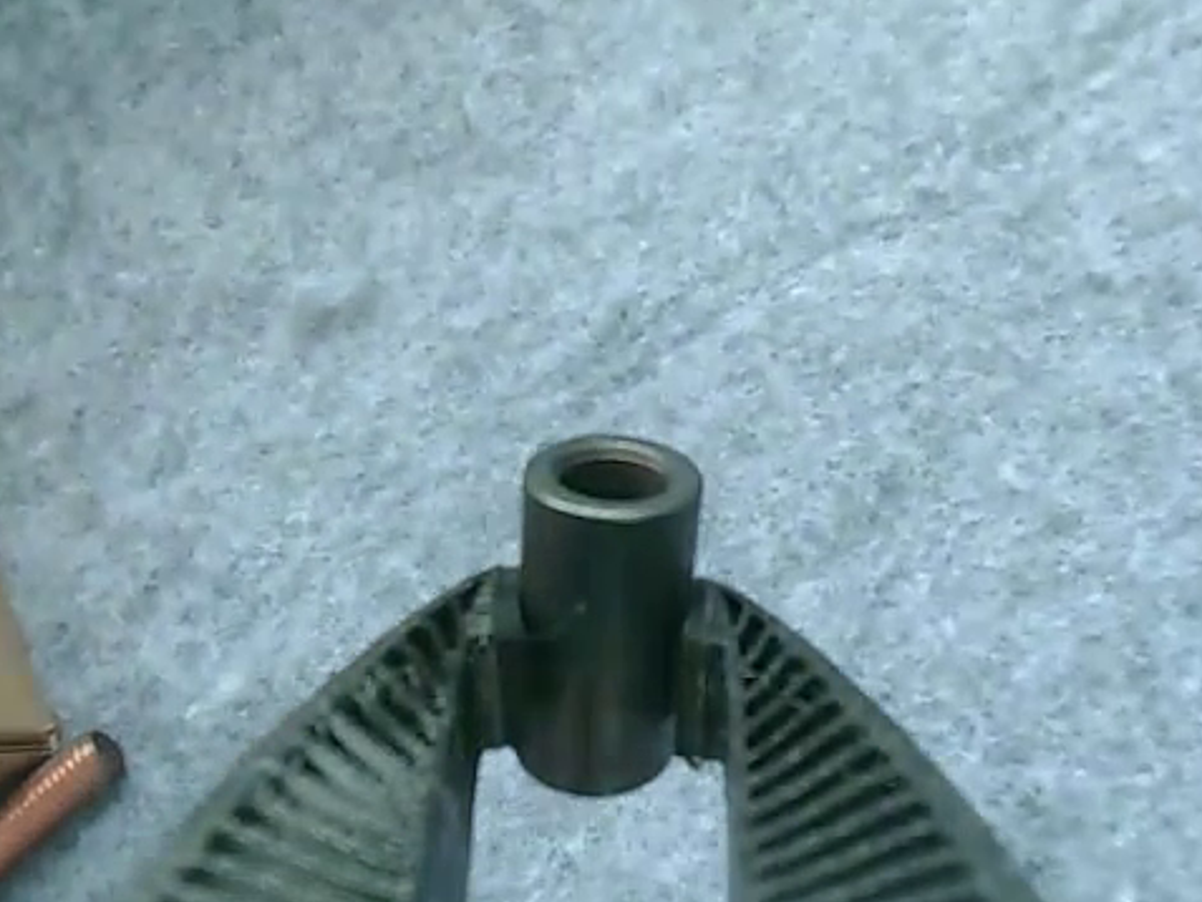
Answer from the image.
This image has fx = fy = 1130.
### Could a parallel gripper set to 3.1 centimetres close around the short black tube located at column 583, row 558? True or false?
True.

